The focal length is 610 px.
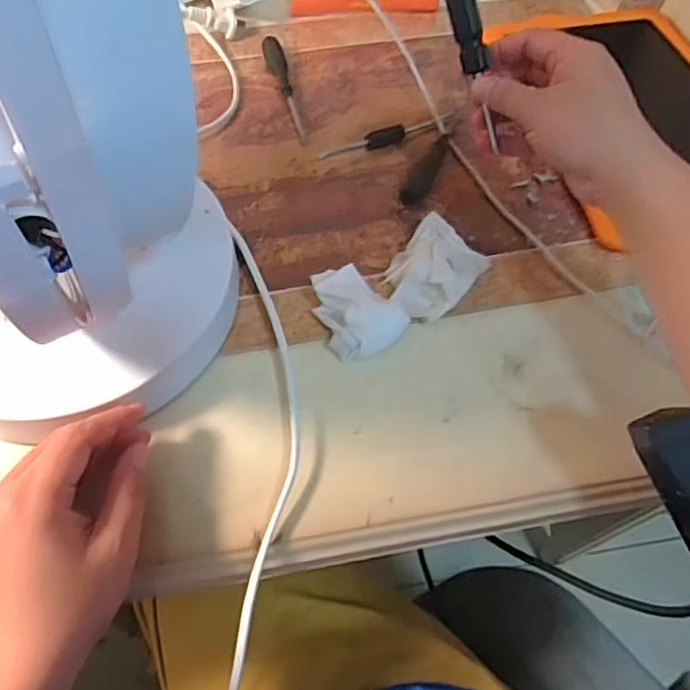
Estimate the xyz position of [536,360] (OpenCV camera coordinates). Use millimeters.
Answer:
(122, 9, 399)

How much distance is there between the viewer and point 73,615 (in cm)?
26.9

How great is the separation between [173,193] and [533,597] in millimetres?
481

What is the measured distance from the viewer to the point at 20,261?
21.0cm

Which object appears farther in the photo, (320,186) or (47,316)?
(320,186)

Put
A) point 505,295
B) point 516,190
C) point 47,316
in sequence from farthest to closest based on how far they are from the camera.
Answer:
point 516,190 > point 505,295 > point 47,316

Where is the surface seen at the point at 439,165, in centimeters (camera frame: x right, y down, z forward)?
(7.4, -14.2, 47.8)

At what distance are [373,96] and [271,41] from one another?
0.343ft

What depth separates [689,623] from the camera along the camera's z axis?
1031 mm

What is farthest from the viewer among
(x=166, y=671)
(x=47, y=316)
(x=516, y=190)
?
(x=166, y=671)

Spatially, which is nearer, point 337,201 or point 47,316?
point 47,316

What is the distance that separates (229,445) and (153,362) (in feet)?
0.216

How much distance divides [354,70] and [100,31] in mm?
379

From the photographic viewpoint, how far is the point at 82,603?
0.892 feet

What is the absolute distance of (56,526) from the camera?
26.7 centimetres

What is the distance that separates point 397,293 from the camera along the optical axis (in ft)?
1.332

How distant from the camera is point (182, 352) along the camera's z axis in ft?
1.136

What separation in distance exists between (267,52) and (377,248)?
22.6 cm

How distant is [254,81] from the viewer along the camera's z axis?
0.510 metres

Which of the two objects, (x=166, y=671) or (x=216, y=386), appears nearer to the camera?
(x=216, y=386)

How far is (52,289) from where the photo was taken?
0.231 meters

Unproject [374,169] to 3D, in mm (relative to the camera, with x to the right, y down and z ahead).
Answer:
(23, -137, 470)

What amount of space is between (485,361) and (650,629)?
0.916 m
